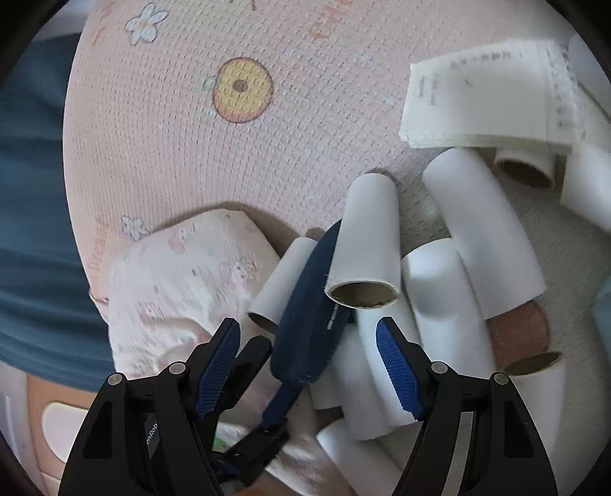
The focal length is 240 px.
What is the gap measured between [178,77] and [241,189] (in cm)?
16.4

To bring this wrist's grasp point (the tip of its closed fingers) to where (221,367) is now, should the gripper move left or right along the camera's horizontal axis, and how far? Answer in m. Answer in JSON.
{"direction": "left", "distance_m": 0.036}

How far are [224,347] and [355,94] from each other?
0.765 ft

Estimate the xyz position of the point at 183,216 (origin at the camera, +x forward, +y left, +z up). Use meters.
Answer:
(0.266, 0.153, 0.049)

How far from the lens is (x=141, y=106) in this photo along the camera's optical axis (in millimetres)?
189

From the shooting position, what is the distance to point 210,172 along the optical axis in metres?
0.24

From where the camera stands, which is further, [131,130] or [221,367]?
[131,130]

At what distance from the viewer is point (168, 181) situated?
24.2cm

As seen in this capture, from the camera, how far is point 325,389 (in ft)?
0.58

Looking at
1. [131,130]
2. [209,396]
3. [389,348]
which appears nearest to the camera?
[209,396]

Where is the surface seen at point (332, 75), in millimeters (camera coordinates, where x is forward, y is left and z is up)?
(183, -27, 179)

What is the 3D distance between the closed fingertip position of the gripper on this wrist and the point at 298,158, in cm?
16.8

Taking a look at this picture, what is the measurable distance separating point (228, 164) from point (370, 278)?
19.6 centimetres

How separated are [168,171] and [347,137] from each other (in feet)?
0.68

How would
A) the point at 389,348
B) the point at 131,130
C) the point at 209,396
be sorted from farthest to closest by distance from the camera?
1. the point at 131,130
2. the point at 389,348
3. the point at 209,396

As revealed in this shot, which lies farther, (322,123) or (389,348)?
(322,123)

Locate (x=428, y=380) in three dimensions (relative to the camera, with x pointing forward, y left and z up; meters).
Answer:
(0.068, -0.045, -0.046)

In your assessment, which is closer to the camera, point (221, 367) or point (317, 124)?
point (221, 367)

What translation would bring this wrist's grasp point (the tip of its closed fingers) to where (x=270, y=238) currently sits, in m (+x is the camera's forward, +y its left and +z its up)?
(0.150, 0.043, 0.056)

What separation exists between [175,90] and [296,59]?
0.14m

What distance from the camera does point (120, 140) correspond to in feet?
0.67

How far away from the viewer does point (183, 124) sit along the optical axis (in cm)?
21.1

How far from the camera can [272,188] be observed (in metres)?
0.25

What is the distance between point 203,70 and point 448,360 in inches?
13.12

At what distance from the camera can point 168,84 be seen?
0.605 ft

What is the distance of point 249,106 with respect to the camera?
0.21 m

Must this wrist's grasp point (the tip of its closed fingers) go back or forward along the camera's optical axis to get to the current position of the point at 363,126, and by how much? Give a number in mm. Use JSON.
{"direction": "forward", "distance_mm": 66}
